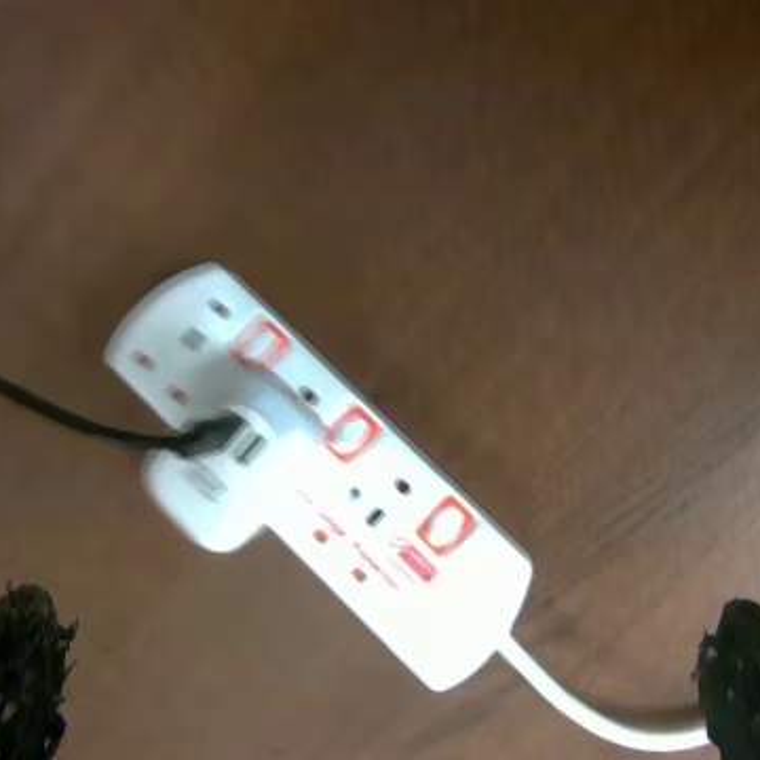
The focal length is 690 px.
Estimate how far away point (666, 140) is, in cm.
29.2
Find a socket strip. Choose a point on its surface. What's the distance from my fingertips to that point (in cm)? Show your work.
Where the fingertips would meet: at (389, 629), depth ≈ 9.5 cm
Socket strip: at (393, 537), depth ≈ 27.9 cm
Ahead = object depth − fingertip depth = 27.9 − 9.5 = 18.4 cm
Right of the fingertips ≈ 0.1 cm
Down from the fingertips ≈ 3.0 cm
Straight-line distance = √(ahead² + right² + down²) = √(18.4² + 0.1² + 3.0²) = 18.6 cm
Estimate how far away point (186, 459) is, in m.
0.260
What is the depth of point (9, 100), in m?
0.345
